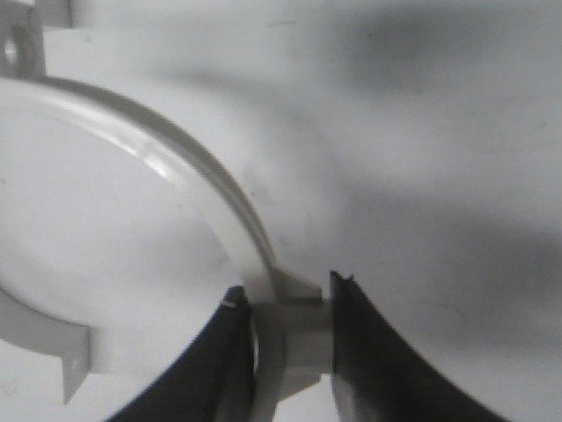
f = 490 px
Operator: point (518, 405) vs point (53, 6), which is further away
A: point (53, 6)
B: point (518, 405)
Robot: B: point (518, 405)
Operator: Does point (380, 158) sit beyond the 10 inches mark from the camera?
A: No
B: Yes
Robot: A: No
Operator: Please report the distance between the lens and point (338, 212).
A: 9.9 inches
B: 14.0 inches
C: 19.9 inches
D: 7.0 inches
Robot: D: 7.0 inches
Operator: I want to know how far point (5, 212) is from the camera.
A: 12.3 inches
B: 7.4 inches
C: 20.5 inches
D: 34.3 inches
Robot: B: 7.4 inches
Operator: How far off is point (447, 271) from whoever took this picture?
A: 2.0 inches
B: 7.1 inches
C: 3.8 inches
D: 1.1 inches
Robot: B: 7.1 inches
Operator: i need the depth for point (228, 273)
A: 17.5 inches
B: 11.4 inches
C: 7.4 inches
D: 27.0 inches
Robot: C: 7.4 inches
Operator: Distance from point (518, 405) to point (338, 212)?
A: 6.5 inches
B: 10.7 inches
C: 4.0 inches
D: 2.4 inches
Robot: C: 4.0 inches
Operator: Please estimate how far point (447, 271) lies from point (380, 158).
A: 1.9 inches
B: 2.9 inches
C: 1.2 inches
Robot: A: 1.9 inches
